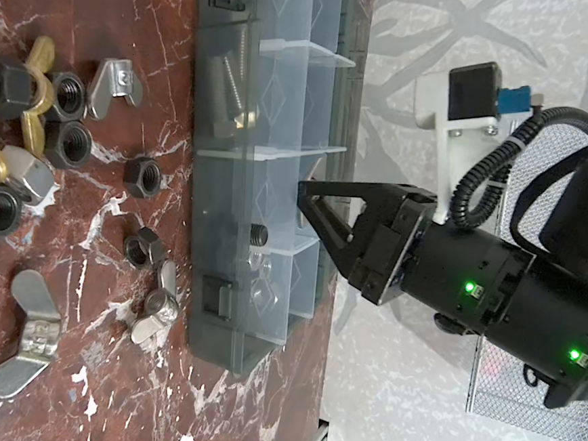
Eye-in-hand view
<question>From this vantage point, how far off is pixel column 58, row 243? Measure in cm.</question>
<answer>21.1</answer>
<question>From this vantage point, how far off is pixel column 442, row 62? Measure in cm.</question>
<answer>74.0</answer>
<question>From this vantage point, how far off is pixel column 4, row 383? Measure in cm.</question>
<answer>18.6</answer>
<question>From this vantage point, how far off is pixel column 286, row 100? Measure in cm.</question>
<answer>34.6</answer>
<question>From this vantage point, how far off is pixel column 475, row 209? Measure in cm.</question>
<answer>31.4</answer>
